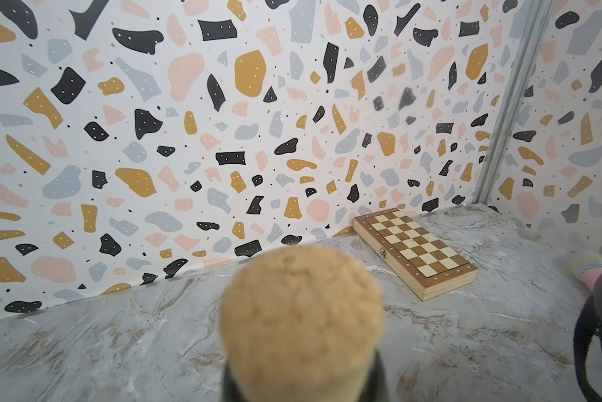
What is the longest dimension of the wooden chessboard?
0.233 metres

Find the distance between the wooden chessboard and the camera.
0.511 metres

